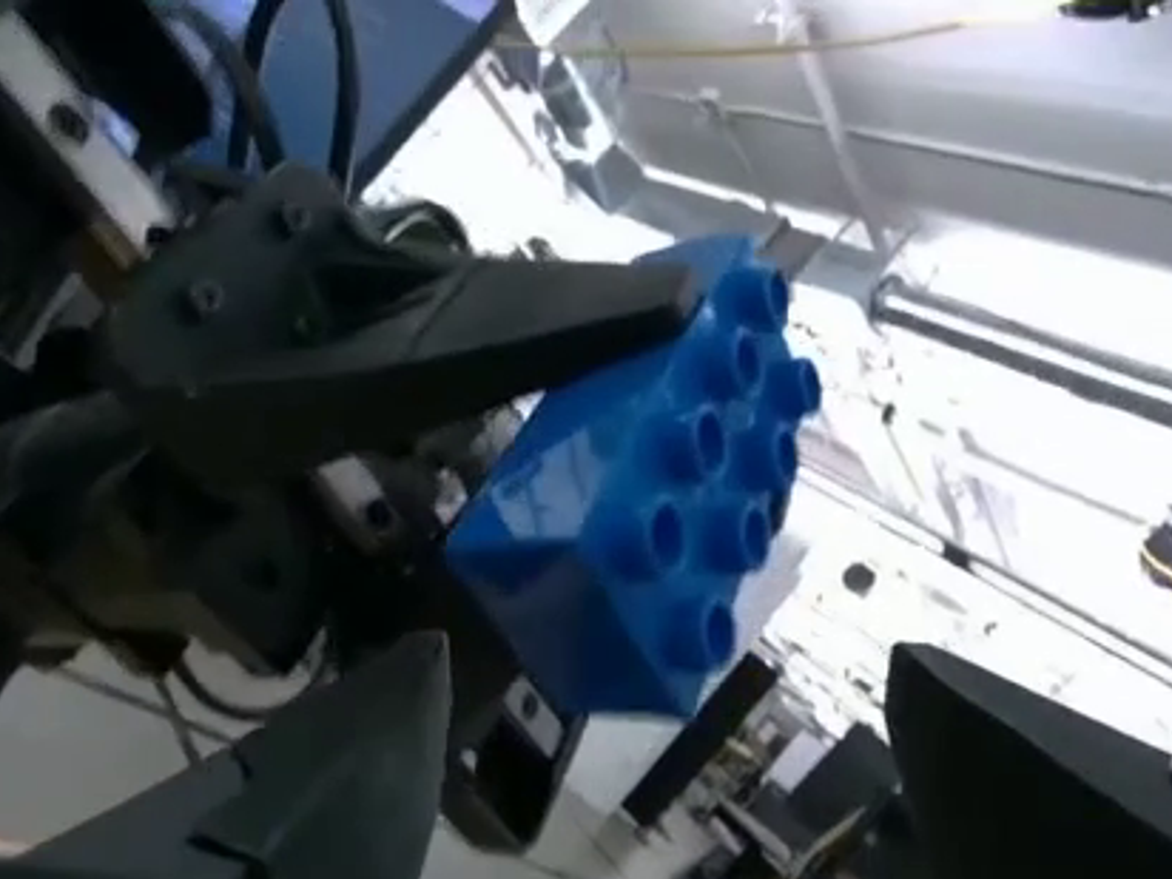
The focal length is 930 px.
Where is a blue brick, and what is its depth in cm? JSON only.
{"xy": [613, 539], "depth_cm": 10.4}
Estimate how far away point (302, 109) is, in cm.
68.8
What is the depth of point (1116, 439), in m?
3.676
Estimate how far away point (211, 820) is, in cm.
6.3
